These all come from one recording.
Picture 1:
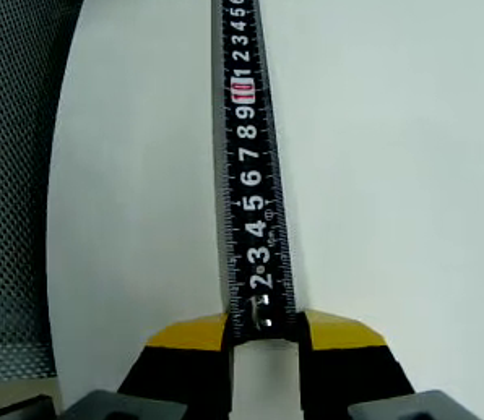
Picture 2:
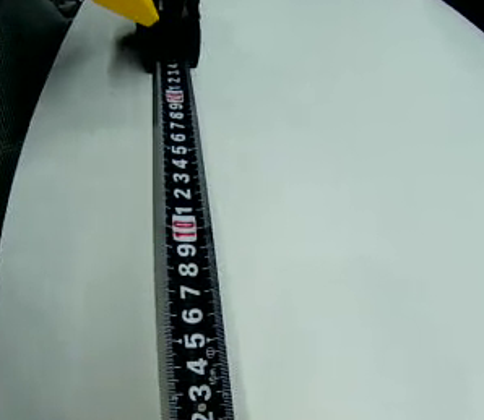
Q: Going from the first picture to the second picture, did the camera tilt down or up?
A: Up.
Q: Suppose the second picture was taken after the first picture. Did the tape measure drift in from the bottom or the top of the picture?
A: The top.
